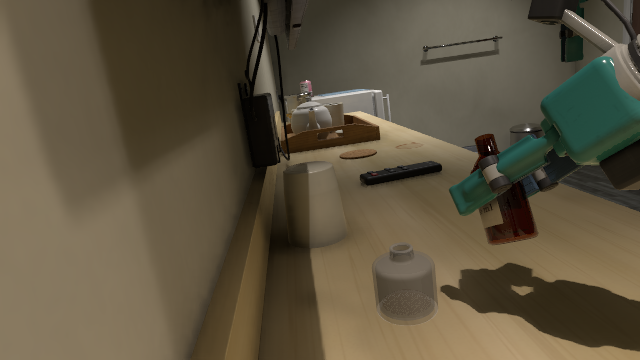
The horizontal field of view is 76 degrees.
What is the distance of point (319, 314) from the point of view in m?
0.381

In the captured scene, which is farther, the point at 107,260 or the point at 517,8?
the point at 517,8

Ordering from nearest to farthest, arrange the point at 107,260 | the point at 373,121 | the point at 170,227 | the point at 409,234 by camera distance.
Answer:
the point at 107,260, the point at 170,227, the point at 409,234, the point at 373,121

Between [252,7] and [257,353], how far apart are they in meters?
1.453

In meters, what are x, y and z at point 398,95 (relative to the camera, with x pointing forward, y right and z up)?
(3.316, 0.633, 0.682)

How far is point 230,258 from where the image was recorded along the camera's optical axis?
0.365 meters

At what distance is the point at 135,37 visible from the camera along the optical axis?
226 mm

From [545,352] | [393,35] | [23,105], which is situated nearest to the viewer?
[23,105]

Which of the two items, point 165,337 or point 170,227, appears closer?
point 165,337

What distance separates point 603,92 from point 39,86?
0.918ft

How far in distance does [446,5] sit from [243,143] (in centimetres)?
307.2

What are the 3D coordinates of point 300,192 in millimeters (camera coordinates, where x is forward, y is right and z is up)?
(521, -25, -16)

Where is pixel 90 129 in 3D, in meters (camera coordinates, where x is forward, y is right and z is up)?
(0.160, -0.089, 0.020)

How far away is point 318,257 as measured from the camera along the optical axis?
503 millimetres

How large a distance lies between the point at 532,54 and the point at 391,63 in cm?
116.2

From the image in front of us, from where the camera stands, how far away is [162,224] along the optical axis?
0.732 feet

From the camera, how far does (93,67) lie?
0.560 ft

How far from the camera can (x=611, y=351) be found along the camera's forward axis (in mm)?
285

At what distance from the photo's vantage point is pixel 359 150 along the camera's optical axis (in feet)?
3.704

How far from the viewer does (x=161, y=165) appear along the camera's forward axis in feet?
0.776

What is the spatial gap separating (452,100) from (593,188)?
3.923 ft

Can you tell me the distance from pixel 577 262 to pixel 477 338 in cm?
16.5

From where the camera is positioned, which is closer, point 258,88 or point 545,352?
point 545,352
